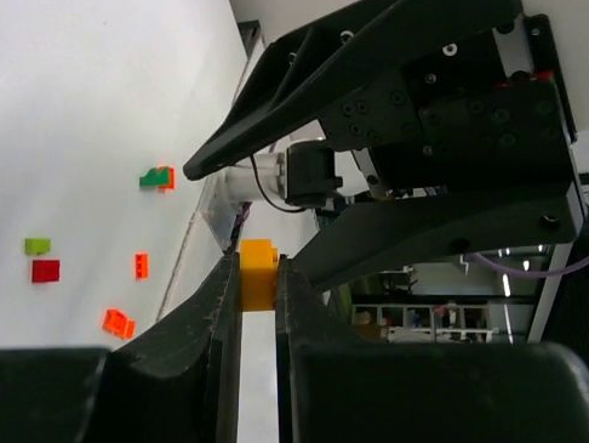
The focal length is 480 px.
* **the spot at column 52, row 299 camera distance:** 0.343m.
* **the spot at column 85, row 118 vs the spot at column 468, row 165 nearer:** The spot at column 468, row 165.
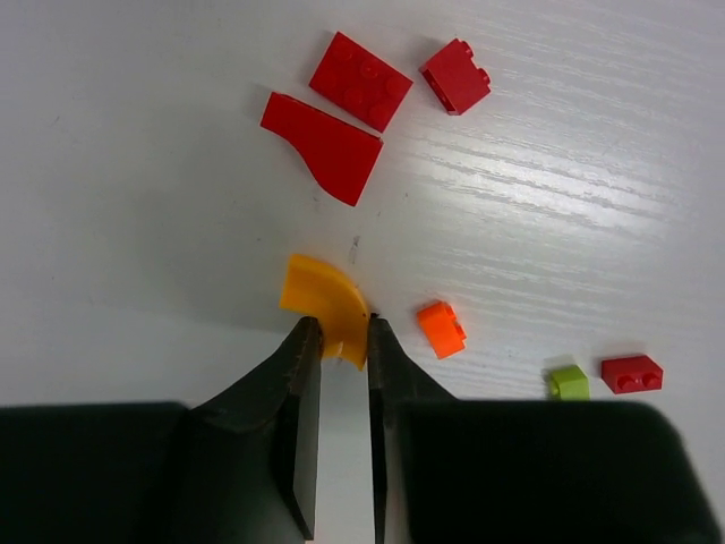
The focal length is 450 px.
* **the spot at column 209, row 385 camera distance:** 0.160m.
* **the spot at column 329, row 410 vs the spot at column 307, row 372 nearer:** The spot at column 307, row 372.
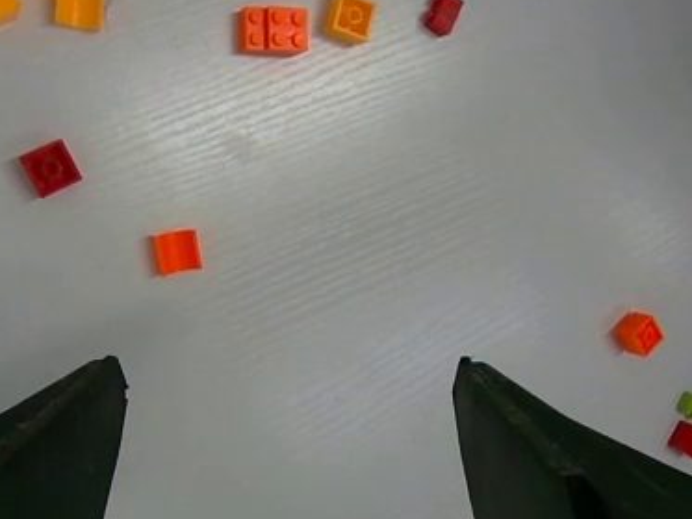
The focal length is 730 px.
* **the spot at column 444, row 145 camera distance:** 0.327m.
* **the spot at column 271, row 256 vs the spot at column 652, row 186 nearer:** The spot at column 271, row 256.
